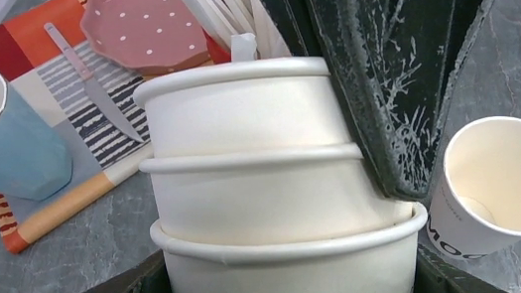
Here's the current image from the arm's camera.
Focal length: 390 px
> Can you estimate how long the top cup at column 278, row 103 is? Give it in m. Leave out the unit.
0.045
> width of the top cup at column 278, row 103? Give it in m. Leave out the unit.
0.018
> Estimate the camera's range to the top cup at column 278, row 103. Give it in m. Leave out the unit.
0.080
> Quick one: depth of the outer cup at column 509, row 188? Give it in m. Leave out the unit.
0.305
